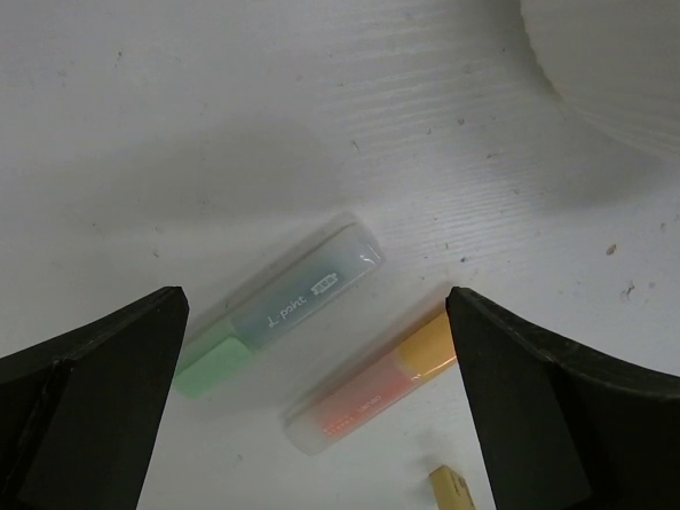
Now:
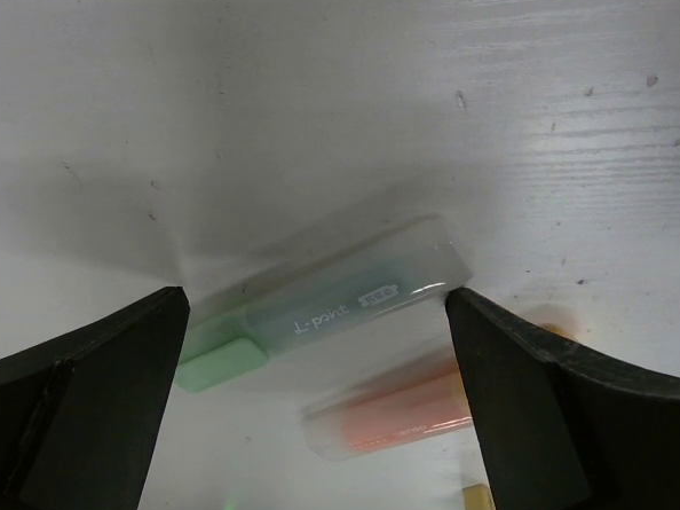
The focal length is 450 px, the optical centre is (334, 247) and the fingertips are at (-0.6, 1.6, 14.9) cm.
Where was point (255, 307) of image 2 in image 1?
[237, 313]
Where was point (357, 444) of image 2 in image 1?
[331, 428]
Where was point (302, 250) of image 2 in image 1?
[266, 264]
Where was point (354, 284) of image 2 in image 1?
[307, 280]
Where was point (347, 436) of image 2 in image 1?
[322, 422]
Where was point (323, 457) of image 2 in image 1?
[305, 452]
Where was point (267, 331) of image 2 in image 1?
[248, 329]
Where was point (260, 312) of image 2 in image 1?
[241, 315]
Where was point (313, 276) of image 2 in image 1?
[277, 282]
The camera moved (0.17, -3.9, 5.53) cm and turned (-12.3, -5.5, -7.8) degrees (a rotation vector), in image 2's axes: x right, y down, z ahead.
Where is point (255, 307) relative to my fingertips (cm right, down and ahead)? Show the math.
In image 1: (237, 313)
Lens distortion: small
Corrected for the turn = (237, 313) rotated by (12.3, 5.5, 7.8) degrees = (281, 205)
Shift in y = 205 - 307 = -102 px
Pixels from centre = 205 - 247 = -42 px
Depth = (focal length · move down - pixels from centre · move ahead) / shift = (450 · (-3.9) - (-42) · 5.53) / (-102) = (-1755 - (-232.26)) / (-102) = -1522.74 / (-102) = 14.9 cm
Right of the camera = (x - centre x) · depth / focal length = (255 - 334) · 14.9 / 450 = -2.6 cm
Down from the camera = (y - centre y) · depth / focal length = (307 - 247) · 14.9 / 450 = 2.0 cm
From the fingertips = (right, down, depth) - fingertips = (-2.6, 2.0, 14.9) - (-0.6, 1.6, 14.9) = (-2.0, 0.4, 0.0) cm
Between the fingers? maybe
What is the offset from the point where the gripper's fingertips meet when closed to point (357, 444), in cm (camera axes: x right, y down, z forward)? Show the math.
In image 1: (331, 428)
Lens distortion: small
Corrected for the turn = (331, 428) rotated by (12.3, 5.5, 7.8) degrees = (356, 325)
Shift in y = 325 - 444 = -119 px
Pixels from centre = 325 - 247 = 78 px
Depth = (focal length · move down - pixels from centre · move ahead) / shift = (450 · (-3.9) - 78 · 5.53) / (-119) = (-1755 - 431.34) / (-119) = -2186.34 / (-119) = 18.4 cm
Right of the camera = (x - centre x) · depth / focal length = (357 - 334) · 18.4 / 450 = 0.9 cm
Down from the camera = (y - centre y) · depth / focal length = (444 - 247) · 18.4 / 450 = 8.1 cm
From the fingertips = (right, down, depth) - fingertips = (0.9, 8.1, 18.4) - (-0.6, 1.6, 14.9) = (1.5, 6.5, 3.5) cm
Between the fingers? no
